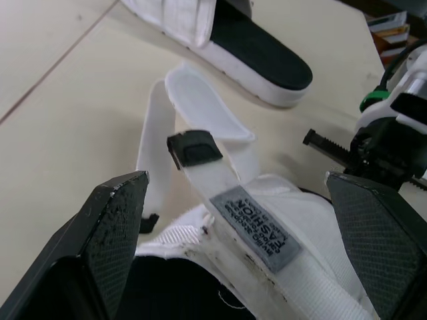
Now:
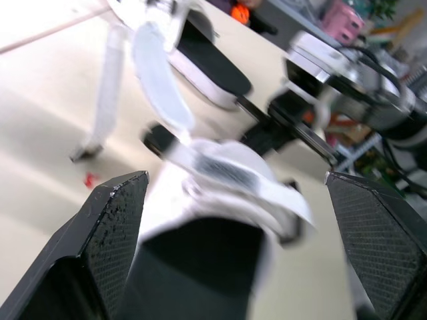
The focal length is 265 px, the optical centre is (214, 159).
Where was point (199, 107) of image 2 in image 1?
[249, 111]
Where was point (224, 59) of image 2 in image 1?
[268, 37]
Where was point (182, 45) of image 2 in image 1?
[216, 33]
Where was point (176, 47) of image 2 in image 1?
[209, 38]
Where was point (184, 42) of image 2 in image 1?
[217, 27]
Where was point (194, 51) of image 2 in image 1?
[232, 37]
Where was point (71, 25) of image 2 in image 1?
[79, 41]
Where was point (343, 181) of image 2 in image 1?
on the gripper
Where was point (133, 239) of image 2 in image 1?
on the gripper
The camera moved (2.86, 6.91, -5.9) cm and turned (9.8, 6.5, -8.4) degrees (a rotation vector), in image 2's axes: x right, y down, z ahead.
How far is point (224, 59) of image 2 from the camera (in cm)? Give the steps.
Match in image 1: (268, 37)
Lens distortion: small
Corrected for the turn = (268, 37) rotated by (-9.8, -6.5, 8.4) degrees = (248, 96)
Parallax in y = 96 - 59 = 37 px
Pixels from centre = 96 - 159 = -63 px
Depth = (focal length × move down - pixels from centre × move ahead) / parallax = (265 × 6.91 - (-63) × (-5.9)) / 37 = (1831.15 - 371.7) / 37 = 1459.45 / 37 = 39.4 cm
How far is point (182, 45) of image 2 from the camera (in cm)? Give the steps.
Match in image 1: (216, 33)
Lens distortion: small
Corrected for the turn = (216, 33) rotated by (-9.8, -6.5, 8.4) degrees = (201, 84)
Parallax in y = 84 - 45 = 39 px
Pixels from centre = 84 - 159 = -75 px
Depth = (focal length × move down - pixels from centre × move ahead) / parallax = (265 × 6.91 - (-75) × (-5.9)) / 39 = (1831.15 - 442.5) / 39 = 1388.65 / 39 = 35.6 cm
